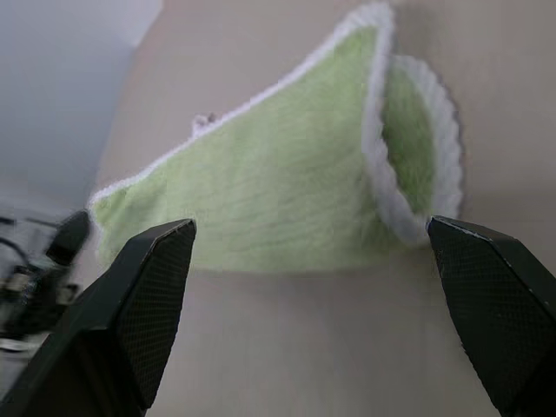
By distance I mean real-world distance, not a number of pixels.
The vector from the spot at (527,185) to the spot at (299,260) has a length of 88mm.
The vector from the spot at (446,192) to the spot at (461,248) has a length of 38mm.
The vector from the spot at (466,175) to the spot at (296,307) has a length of 89mm.
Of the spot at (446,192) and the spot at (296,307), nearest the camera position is the spot at (446,192).
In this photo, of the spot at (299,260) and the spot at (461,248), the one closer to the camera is the spot at (461,248).
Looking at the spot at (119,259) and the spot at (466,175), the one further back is the spot at (466,175).
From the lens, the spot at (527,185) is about 101mm away.
